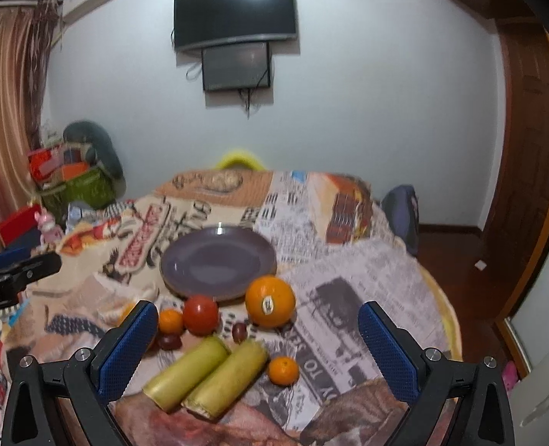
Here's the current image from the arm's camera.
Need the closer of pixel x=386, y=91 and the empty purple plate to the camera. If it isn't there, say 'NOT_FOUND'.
The empty purple plate, I think.
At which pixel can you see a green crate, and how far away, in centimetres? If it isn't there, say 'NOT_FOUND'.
x=76, y=184, 110.3 cm
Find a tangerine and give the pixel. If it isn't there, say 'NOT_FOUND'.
x=284, y=371
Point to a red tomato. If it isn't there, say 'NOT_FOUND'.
x=200, y=313
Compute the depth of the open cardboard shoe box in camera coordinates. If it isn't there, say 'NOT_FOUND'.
NOT_FOUND
